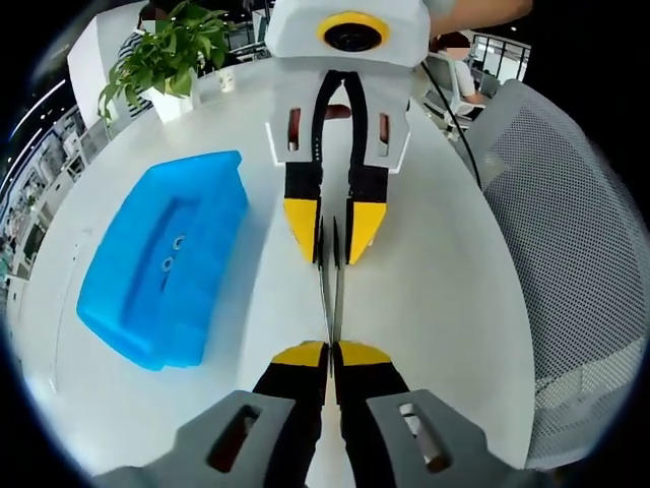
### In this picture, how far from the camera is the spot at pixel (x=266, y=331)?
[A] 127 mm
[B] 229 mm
[A] 127 mm

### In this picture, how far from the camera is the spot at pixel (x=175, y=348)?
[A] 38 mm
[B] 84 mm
[B] 84 mm

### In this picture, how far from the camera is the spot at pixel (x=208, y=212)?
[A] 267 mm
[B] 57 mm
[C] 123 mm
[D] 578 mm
[C] 123 mm

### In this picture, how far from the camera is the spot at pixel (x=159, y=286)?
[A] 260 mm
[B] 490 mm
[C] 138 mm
[C] 138 mm

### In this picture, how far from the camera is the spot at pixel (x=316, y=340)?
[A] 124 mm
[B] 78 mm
[A] 124 mm

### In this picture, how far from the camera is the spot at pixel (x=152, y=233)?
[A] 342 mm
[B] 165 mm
[B] 165 mm

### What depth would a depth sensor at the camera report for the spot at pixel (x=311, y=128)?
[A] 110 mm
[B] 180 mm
[A] 110 mm

